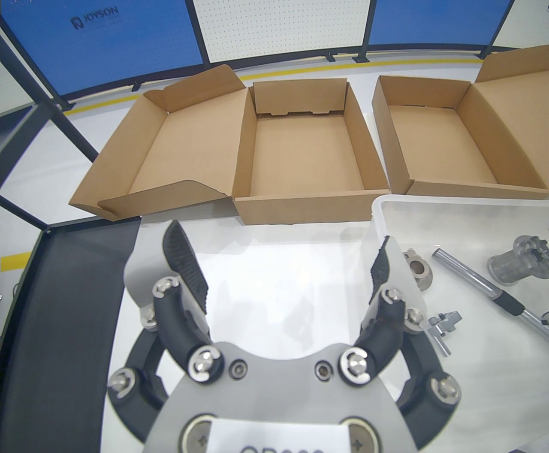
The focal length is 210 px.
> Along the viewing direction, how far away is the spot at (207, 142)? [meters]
The depth is 0.358 m.
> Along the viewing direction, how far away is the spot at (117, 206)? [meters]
The depth is 0.285 m.
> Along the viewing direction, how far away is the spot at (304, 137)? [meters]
The depth is 0.422 m.
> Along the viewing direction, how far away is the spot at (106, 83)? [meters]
The depth is 1.356 m.
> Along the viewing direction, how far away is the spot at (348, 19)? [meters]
The depth is 1.301 m.
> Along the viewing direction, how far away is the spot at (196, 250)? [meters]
The depth is 0.316 m.
